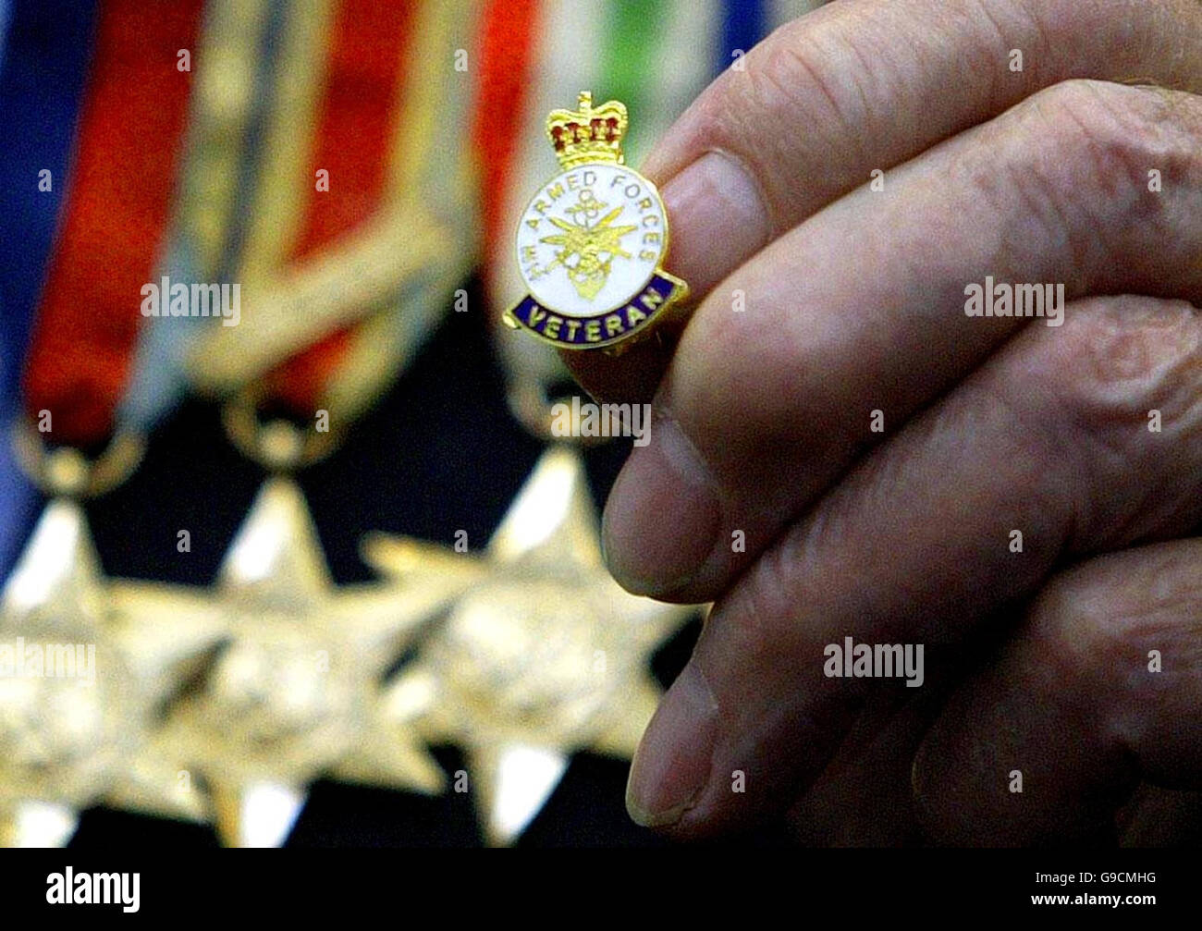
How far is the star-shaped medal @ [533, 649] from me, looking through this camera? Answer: Looks like 23.9 cm.
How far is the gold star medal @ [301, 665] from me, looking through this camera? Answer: Looks like 24.1 cm.
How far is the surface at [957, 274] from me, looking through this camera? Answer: Looks like 12.5 cm.
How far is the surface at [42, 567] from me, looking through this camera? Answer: Looks like 24.3 cm.
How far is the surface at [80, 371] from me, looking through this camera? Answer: Looks like 24.6 cm.
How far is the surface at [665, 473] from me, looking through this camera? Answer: Looks like 13.2 cm.
